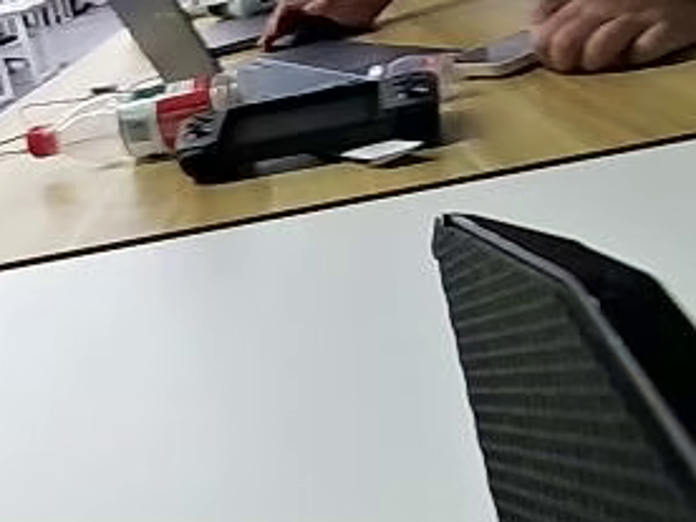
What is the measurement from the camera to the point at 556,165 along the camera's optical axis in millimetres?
482

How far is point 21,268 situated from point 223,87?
249mm

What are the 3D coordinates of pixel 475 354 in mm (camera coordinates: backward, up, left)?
(-98, -11, -15)

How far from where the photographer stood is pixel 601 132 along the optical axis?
1.684 feet

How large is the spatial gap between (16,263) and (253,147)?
0.626 feet

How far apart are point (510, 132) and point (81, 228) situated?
0.309 m

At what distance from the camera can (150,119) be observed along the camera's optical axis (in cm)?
63.9

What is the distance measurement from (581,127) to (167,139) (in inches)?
12.85

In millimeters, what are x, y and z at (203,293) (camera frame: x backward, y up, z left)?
(-396, -17, 76)

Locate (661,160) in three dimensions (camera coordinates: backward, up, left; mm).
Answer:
(-445, 56, -167)

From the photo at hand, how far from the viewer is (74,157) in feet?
2.278

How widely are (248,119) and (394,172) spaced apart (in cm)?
14.6

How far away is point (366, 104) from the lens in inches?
22.55

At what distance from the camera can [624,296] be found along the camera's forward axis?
0.241ft

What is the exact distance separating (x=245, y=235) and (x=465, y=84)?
32.2cm

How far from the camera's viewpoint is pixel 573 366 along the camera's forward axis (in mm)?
74

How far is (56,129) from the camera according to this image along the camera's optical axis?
2.237ft

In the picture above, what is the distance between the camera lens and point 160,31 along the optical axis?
78.7cm
